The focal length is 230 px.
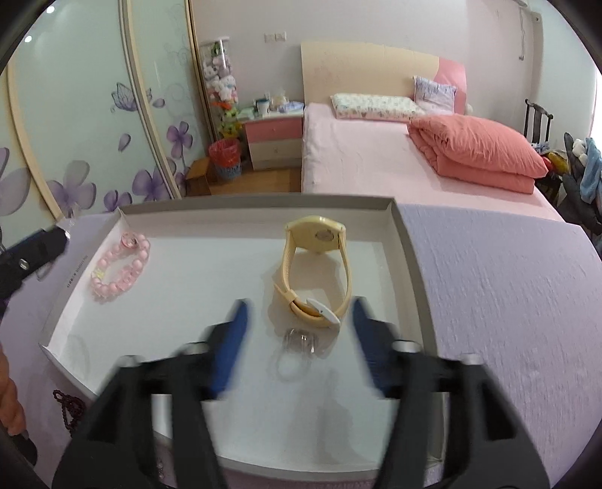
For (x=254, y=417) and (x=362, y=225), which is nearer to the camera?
(x=254, y=417)

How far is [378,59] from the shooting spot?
1.33m

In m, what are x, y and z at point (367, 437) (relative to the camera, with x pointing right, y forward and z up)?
(0.039, 0.096, -0.113)

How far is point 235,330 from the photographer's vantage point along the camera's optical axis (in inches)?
3.75

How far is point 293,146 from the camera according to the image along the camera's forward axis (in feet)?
5.51

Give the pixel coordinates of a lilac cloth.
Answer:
(508, 286)

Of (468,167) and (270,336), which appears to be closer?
(270,336)

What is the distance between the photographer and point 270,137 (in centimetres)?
163.7

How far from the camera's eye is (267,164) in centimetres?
179.4

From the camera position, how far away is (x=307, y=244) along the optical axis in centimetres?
18.4

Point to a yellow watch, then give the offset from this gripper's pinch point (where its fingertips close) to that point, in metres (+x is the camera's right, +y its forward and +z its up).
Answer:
[316,233], offset (0.011, 0.046, 0.045)

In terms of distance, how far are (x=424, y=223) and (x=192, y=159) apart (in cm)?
182.0

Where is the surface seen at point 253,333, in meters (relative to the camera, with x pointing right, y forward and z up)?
(-0.033, 0.152, -0.063)

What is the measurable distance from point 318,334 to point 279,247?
0.290 ft

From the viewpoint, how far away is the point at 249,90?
1.63m

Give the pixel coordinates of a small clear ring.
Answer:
(299, 342)

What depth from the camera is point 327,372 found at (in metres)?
0.13

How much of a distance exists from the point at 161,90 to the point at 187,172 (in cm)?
67.3

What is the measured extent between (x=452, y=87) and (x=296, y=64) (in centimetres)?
135.6
